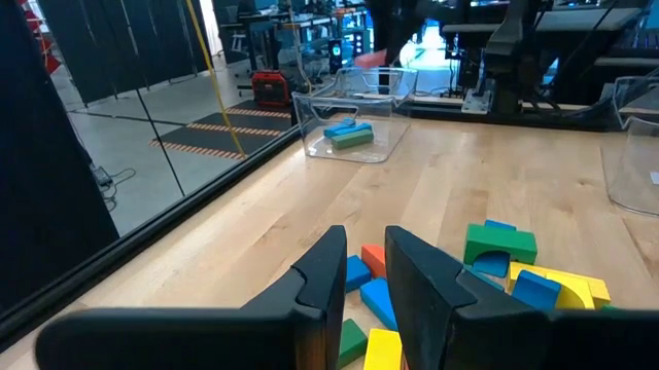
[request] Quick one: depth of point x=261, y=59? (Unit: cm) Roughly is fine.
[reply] Close to 433 cm.
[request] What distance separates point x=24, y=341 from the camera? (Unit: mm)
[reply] 274 mm, roughly.
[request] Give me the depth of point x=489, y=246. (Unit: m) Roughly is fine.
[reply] Estimated at 0.31 m.
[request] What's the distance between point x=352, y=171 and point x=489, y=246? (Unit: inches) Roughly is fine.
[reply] It's about 10 in.
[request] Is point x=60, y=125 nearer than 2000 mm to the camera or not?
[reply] yes
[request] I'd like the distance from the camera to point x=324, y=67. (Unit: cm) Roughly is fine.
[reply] 442 cm.
